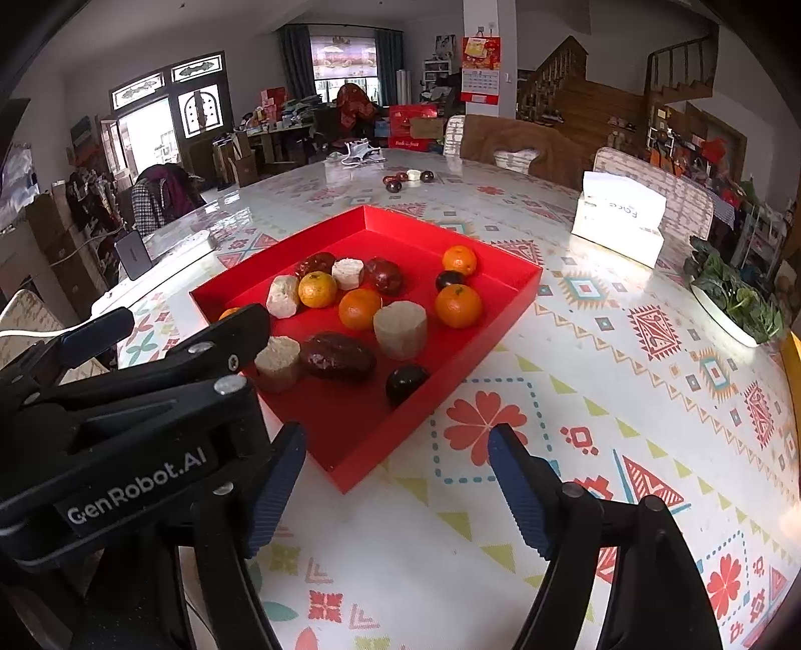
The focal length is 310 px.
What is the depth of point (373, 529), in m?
0.14
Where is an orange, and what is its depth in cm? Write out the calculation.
Position in the image: (457, 305)
Opposite edges: (442, 290), (475, 322)
Size in pixels = √((475 − 442)² + (322 − 290)²) = 46 px
Physical size ≈ 3.4 cm
Distance = focal length × physical size / size in pixels = 310 × 3.4 / 46 = 22.9 cm
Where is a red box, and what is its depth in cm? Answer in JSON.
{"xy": [351, 425], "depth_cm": 18.1}
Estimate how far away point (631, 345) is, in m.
0.22
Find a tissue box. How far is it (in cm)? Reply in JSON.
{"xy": [602, 222], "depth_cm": 32.5}
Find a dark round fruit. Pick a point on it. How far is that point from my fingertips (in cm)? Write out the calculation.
Where the fingertips would meet: pixel (398, 430), depth ≈ 12.9 cm
Dark round fruit: pixel (404, 380), depth ≈ 17.6 cm
Ahead = object depth − fingertip depth = 17.6 − 12.9 = 4.7 cm
Right of the fingertips ≈ 0.4 cm
Down from the fingertips ≈ -1.7 cm
Straight-line distance = √(ahead² + right² + down²) = √(4.7² + 0.4² + (-1.7)²) = 5.0 cm
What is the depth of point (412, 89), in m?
4.37
